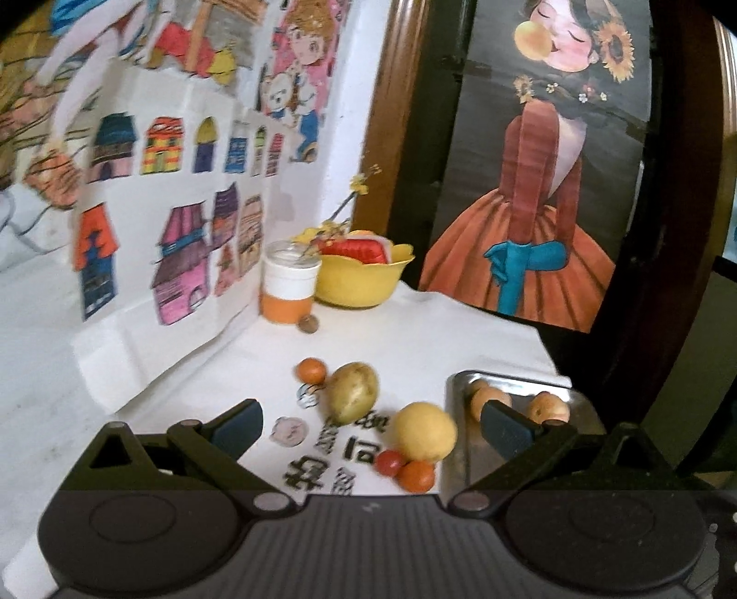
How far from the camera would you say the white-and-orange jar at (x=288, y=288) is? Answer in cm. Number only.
46.0

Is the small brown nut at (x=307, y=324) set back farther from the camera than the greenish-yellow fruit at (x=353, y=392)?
Yes

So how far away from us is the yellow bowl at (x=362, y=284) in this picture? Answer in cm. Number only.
53.5

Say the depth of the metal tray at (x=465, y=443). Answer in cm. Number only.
33.0

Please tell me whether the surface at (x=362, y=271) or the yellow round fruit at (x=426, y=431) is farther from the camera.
surface at (x=362, y=271)

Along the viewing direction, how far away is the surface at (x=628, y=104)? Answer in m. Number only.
0.646

